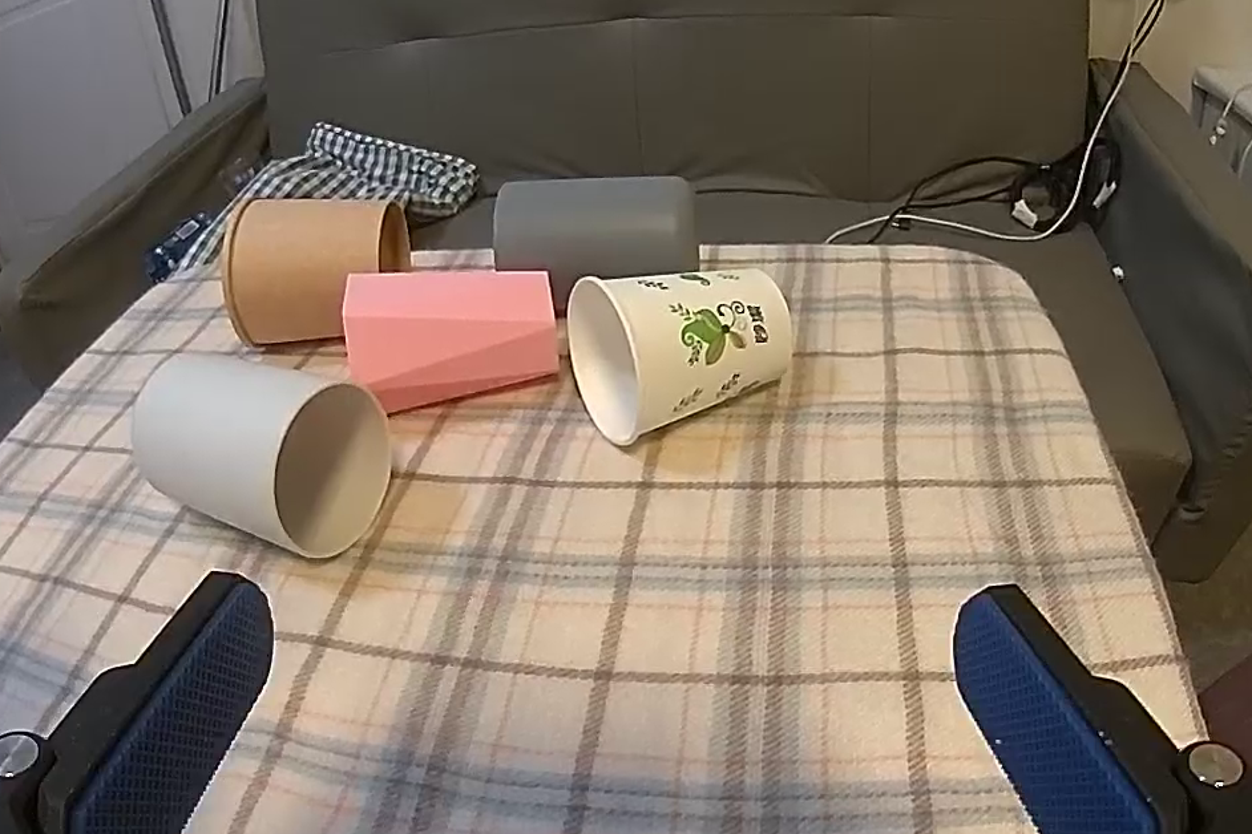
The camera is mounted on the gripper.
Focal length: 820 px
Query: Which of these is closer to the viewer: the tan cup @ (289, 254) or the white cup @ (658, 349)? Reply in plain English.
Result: Pretty sure it's the white cup.
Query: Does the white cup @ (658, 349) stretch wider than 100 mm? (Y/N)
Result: N.
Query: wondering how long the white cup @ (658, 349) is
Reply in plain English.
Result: Maybe 100 mm.
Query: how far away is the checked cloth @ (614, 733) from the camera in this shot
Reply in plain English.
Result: Roughly 237 mm from the viewpoint.
